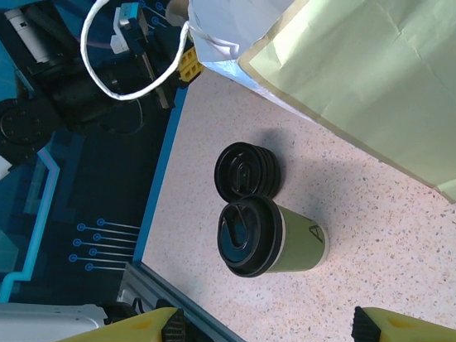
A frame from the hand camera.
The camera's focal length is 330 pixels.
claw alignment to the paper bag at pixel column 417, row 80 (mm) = 74 to the right and 56 up
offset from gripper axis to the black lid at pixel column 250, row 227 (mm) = 16 to the left and 94 down
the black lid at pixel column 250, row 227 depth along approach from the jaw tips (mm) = 213
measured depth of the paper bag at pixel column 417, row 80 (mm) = 159
